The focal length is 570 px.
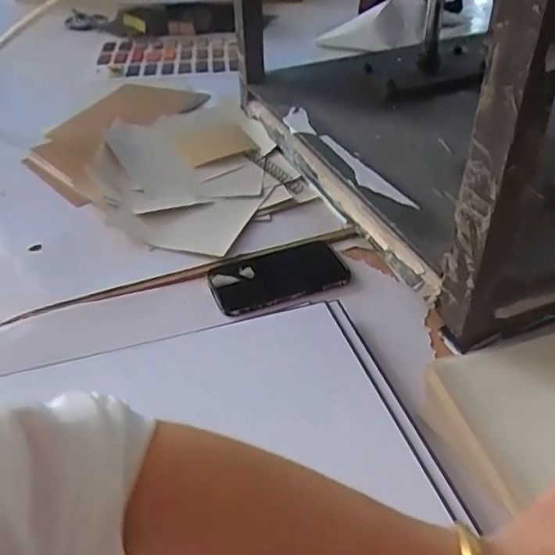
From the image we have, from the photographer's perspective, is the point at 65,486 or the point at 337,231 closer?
the point at 65,486

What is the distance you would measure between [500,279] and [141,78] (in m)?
0.800

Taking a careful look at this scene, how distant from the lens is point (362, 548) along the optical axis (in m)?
0.289

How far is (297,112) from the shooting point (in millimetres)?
764

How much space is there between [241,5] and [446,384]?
23.55 inches

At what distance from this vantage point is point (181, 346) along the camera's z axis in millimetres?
546

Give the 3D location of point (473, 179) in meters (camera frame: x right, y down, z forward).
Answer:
(0.153, -0.077, 0.444)

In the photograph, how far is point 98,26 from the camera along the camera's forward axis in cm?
126.5

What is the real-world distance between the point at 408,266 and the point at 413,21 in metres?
0.731

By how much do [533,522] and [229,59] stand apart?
38.97 inches

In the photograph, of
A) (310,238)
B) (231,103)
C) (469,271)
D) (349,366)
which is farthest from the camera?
(231,103)

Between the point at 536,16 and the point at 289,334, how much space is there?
0.341m

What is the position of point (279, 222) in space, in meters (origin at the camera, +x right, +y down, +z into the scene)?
(0.002, -0.067, 0.690)

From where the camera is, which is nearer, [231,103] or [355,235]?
[355,235]

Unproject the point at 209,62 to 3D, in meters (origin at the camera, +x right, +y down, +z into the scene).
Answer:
(-0.131, -0.411, 1.090)

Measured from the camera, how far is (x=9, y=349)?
1.867 ft

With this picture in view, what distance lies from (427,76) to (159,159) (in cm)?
41.5

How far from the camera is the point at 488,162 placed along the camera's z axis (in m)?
0.424

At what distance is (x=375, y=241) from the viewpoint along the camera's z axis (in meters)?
0.616

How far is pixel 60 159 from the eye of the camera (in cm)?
79.5

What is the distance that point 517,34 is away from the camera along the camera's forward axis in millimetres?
365

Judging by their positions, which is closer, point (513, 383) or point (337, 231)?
point (513, 383)

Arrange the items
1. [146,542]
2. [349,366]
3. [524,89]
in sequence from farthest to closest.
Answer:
[349,366], [524,89], [146,542]
